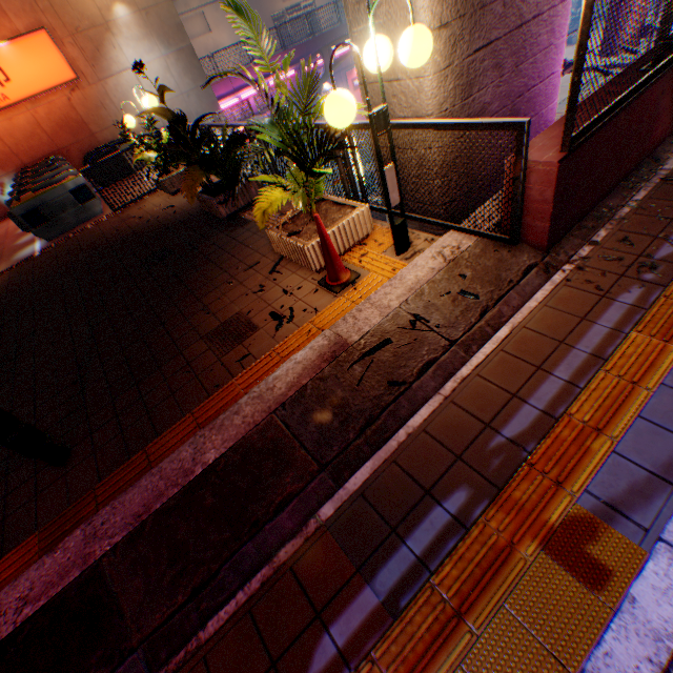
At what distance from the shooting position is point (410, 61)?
2.81m

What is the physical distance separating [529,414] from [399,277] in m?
1.90

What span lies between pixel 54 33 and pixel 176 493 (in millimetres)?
19178

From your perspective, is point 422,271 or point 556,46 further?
point 556,46

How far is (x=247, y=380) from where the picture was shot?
3404 mm

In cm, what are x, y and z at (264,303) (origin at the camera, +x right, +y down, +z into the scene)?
(-92, -42, 428)

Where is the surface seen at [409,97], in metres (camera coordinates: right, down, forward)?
(0.91, -2.97, 4.18)

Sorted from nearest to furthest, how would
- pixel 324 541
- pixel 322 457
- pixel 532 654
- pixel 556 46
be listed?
pixel 532 654 < pixel 324 541 < pixel 322 457 < pixel 556 46

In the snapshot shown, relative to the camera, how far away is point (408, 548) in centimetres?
218

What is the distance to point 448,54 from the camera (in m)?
3.78

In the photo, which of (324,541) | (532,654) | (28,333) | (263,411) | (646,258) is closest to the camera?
(532,654)

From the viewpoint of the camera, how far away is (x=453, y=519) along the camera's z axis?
2.21 meters

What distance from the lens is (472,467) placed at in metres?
2.40

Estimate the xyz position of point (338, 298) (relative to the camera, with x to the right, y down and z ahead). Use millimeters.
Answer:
(18, -444, 3896)

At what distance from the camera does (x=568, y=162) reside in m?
3.05

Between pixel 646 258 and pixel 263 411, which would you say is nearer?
pixel 263 411

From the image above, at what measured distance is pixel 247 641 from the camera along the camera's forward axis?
2.09 meters

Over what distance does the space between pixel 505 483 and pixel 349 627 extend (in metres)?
1.32

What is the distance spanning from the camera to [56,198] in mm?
9219

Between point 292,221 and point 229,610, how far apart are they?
425 centimetres

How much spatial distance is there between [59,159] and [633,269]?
17.8 m

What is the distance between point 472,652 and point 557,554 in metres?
0.71

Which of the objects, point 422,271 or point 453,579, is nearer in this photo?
point 453,579
